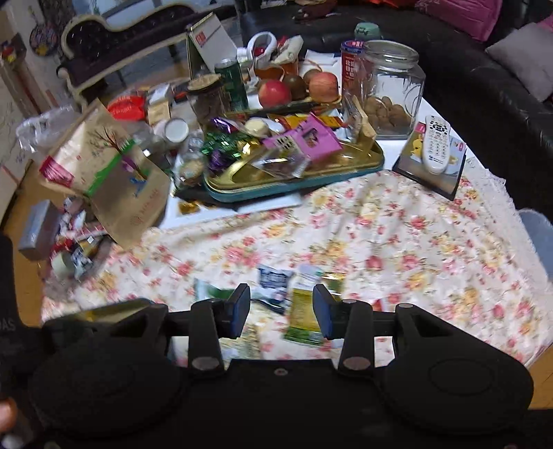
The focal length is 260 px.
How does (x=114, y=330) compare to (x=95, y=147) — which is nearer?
(x=114, y=330)

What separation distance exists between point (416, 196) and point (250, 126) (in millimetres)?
295

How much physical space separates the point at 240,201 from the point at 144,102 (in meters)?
0.456

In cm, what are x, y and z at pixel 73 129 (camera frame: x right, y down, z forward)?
(-35.0, -16.2, 29.9)

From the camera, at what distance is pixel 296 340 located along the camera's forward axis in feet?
0.942

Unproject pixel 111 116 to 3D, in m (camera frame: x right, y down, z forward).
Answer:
(-0.301, -0.193, 0.347)

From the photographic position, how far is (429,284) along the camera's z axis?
0.997ft

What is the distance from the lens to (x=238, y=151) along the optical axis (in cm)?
37.9

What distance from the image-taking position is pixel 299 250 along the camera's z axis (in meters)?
0.358

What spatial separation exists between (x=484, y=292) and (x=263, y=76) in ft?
2.216

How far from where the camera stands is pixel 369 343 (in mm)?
64

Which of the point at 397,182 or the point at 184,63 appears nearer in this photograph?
the point at 397,182

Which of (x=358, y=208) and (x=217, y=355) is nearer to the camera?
(x=217, y=355)

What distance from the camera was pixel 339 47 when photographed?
0.743m

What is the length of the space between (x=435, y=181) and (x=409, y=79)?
7.32 inches

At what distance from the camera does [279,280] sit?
31.7 cm

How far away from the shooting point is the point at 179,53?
1.955 m
